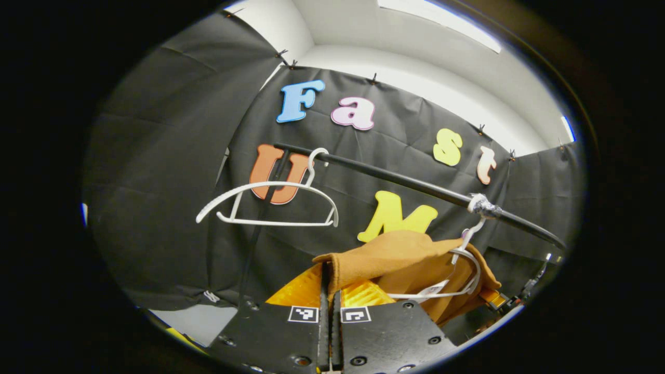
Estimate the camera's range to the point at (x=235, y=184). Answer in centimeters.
81.0 cm.
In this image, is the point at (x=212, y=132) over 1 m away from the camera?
No.
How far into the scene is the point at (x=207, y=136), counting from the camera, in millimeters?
623 mm.
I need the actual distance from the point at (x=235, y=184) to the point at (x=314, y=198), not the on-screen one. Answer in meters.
0.461 m.
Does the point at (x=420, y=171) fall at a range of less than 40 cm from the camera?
No.
